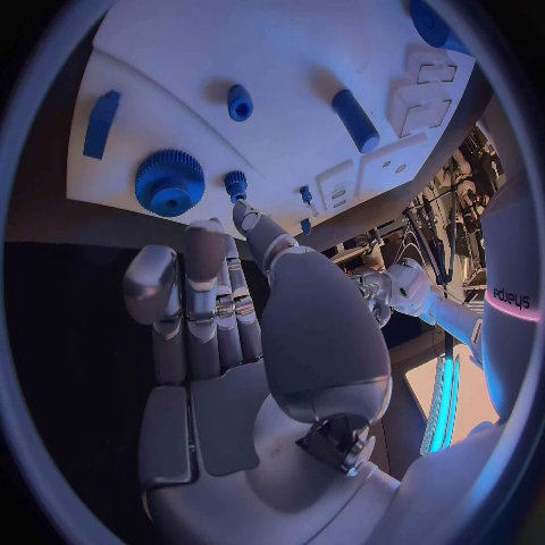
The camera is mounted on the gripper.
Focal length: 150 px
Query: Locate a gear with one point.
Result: (x=170, y=183)
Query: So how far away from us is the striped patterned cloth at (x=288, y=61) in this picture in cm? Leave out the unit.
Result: Not in the image
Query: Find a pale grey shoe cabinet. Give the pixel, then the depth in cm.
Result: Not in this picture
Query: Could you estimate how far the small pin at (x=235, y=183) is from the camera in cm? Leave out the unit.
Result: 13
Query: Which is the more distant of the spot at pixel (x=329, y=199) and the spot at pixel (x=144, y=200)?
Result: spot at pixel (x=329, y=199)
